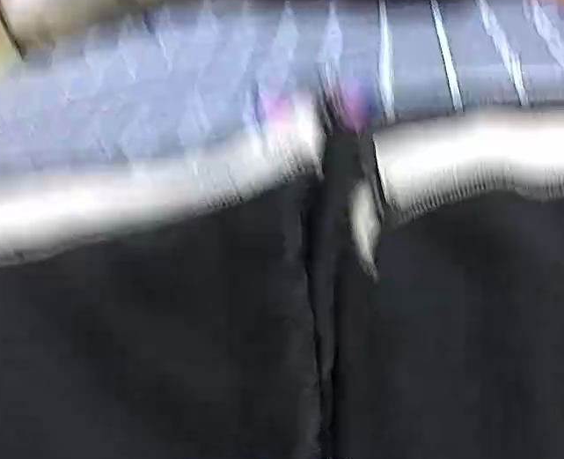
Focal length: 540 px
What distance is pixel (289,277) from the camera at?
0.177 meters

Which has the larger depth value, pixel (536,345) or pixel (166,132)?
pixel (166,132)

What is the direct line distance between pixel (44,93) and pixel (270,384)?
0.505 meters

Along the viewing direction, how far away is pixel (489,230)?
0.190 meters

